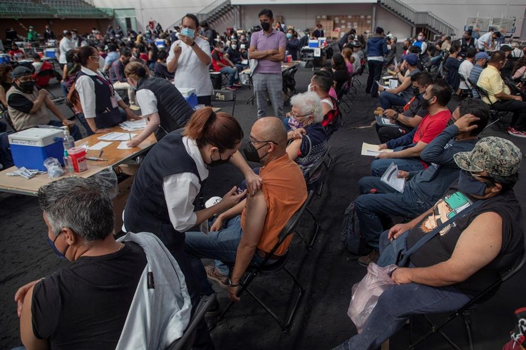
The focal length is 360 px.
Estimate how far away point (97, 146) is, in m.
3.479
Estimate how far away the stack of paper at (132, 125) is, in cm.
412.9
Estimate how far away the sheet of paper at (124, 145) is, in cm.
348.6
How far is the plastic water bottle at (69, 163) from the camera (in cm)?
293.4
